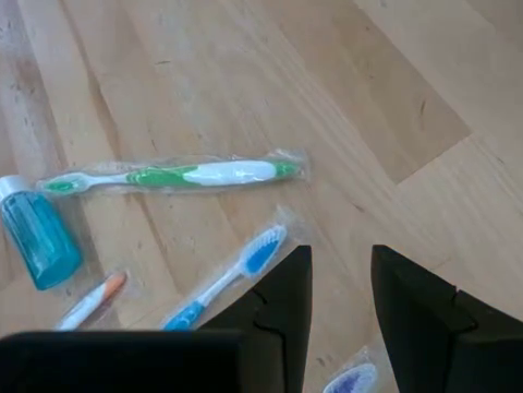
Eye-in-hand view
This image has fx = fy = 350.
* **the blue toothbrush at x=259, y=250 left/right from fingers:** 36 mm left
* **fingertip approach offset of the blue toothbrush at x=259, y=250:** 74 mm
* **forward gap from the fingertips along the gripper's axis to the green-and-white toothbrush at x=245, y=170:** 105 mm
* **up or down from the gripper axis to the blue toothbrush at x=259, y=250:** down
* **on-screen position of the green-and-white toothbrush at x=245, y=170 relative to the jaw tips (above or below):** above
